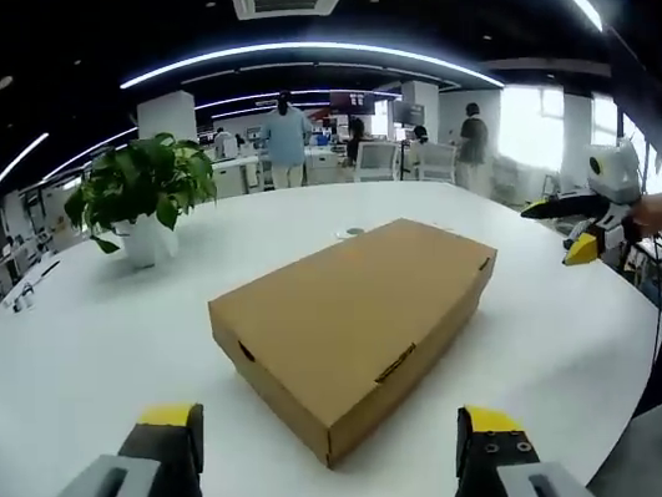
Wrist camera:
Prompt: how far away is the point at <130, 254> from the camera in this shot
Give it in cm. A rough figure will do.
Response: 49 centimeters

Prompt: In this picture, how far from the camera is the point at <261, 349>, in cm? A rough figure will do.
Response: 16 centimeters

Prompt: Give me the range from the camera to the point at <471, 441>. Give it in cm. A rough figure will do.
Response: 7 centimeters

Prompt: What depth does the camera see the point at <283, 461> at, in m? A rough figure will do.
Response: 0.16 meters

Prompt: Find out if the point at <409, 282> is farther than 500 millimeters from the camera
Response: no

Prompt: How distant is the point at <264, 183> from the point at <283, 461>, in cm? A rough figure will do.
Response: 315 centimeters

